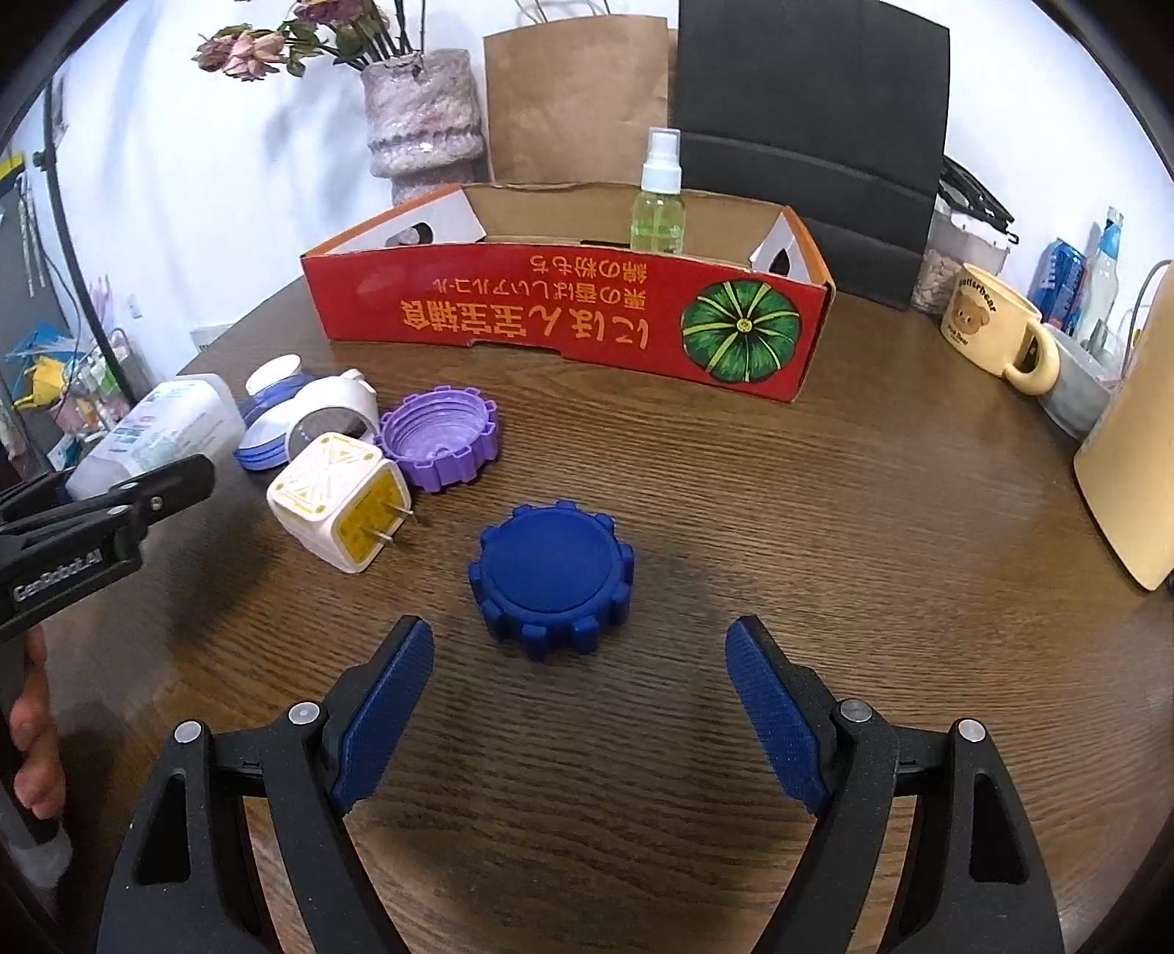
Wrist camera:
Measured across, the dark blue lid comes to 5.2 cm.
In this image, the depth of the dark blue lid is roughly 13.5 cm.
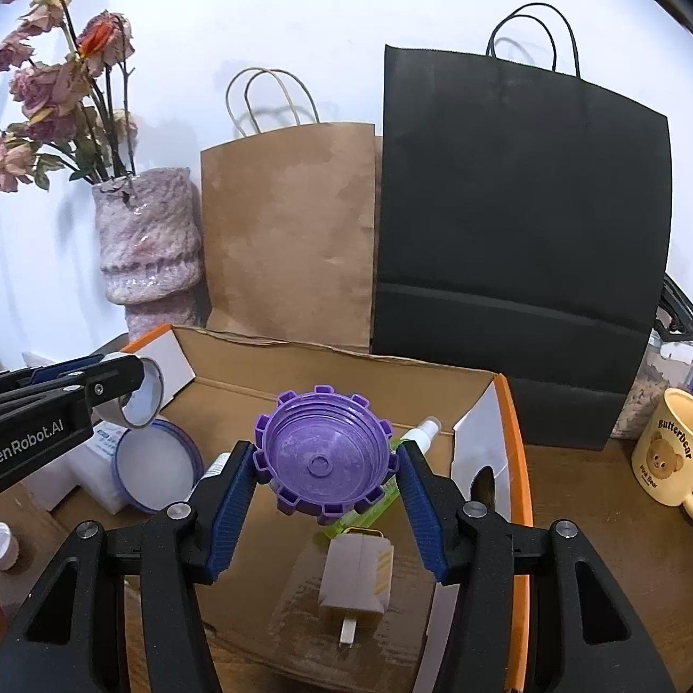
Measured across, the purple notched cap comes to 5.0 cm.
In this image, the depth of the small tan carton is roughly 12.9 cm.
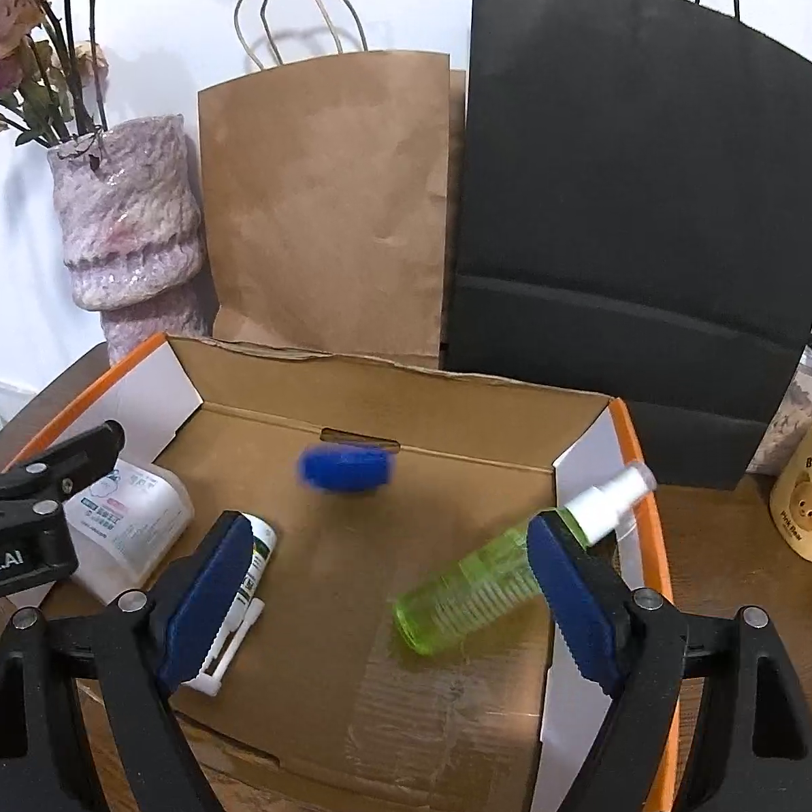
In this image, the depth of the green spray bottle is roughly 16.5 cm.
